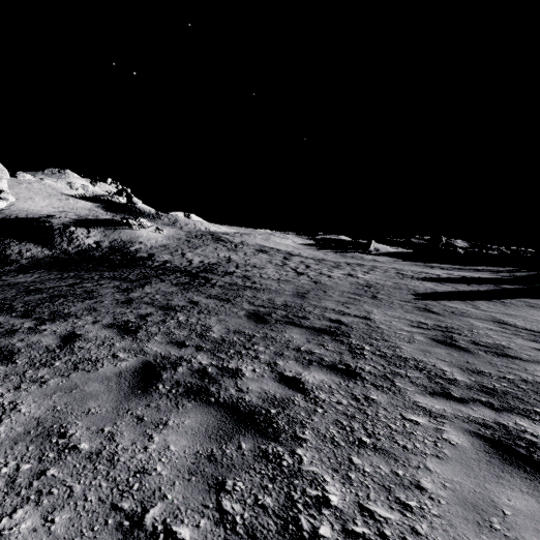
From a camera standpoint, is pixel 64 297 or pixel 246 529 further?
pixel 64 297

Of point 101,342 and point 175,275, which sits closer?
point 101,342

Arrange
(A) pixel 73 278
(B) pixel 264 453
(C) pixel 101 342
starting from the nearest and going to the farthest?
(B) pixel 264 453, (C) pixel 101 342, (A) pixel 73 278

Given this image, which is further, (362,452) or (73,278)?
(73,278)

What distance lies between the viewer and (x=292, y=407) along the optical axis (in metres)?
3.76

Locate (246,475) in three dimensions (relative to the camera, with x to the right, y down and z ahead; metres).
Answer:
(-0.19, 1.59, 2.60)

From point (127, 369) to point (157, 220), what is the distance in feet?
219

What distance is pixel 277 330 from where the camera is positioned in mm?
7157

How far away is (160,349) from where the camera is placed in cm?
549

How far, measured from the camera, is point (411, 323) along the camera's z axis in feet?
28.9

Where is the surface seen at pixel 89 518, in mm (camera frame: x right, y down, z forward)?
(-1156, 1590, 2081)

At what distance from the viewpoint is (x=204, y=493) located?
2371 mm

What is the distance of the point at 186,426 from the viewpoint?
127 inches

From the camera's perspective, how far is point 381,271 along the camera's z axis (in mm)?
25011

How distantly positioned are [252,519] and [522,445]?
281 cm

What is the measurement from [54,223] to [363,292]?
1376 inches

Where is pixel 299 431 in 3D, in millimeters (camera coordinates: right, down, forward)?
(274, 1561, 3264)

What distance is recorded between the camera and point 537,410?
4304 mm

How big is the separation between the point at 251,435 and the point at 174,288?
996cm

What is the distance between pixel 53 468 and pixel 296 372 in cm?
313

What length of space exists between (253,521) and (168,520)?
1.80 feet

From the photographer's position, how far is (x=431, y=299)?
13674mm

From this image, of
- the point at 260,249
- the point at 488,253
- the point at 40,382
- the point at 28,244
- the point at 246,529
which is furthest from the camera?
the point at 488,253
